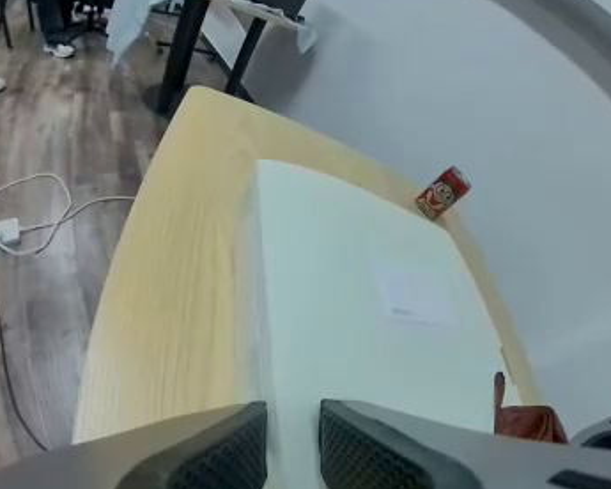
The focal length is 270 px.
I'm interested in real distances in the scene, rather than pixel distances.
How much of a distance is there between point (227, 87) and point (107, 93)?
2.440 ft

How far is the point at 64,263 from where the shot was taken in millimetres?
716

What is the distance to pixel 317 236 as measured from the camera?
0.163m

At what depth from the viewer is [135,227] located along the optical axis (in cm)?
16.8

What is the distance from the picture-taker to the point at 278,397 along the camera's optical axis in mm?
109

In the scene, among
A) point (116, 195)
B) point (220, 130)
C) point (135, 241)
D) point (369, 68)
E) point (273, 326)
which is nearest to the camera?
point (273, 326)

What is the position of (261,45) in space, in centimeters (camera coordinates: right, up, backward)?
(-30.4, 145.9, -171.7)

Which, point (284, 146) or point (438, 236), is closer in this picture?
point (438, 236)

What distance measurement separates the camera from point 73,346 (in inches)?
23.76

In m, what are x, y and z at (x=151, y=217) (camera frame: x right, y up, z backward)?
(-0.113, 0.022, -0.181)

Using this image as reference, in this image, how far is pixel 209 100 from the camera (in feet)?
1.088

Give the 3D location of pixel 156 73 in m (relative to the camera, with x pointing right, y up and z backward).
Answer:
(-1.064, 1.279, -1.647)

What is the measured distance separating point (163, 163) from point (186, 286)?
12.8cm

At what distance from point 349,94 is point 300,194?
1.336 meters

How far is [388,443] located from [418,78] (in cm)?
131.2

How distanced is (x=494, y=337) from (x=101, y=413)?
301 millimetres

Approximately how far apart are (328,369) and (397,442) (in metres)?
0.061

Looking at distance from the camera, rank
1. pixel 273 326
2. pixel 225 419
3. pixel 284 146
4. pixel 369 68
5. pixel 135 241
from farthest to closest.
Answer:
pixel 369 68 → pixel 284 146 → pixel 135 241 → pixel 273 326 → pixel 225 419

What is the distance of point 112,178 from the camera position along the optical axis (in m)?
0.999

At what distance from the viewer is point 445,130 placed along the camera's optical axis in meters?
0.982

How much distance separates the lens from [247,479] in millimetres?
81

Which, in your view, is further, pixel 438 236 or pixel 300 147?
pixel 300 147

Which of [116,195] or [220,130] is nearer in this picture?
[220,130]
